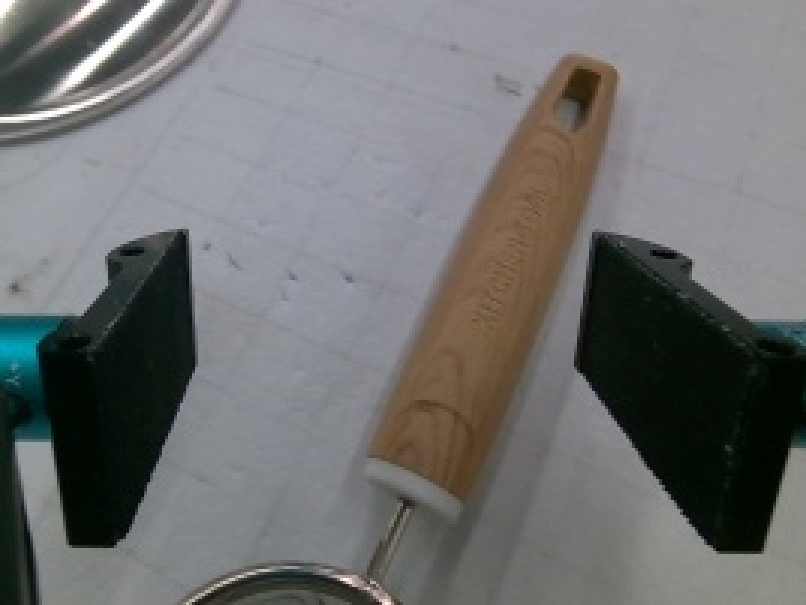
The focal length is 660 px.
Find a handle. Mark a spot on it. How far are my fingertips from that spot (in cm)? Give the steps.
Where the fingertips would meet: pixel (381, 287), depth ≈ 11.4 cm
Handle: pixel (485, 311), depth ≈ 13.9 cm
Forward = object depth - fingertip depth = 13.9 - 11.4 = 2.5 cm
Right of the fingertips ≈ 2.4 cm
Down from the fingertips ≈ 0.7 cm
Total distance = √(forward² + right² + down²) = √(2.5² + 2.4² + 0.7²) = 3.5 cm
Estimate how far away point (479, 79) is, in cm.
19.0
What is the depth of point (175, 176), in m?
0.186
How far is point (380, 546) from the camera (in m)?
0.135
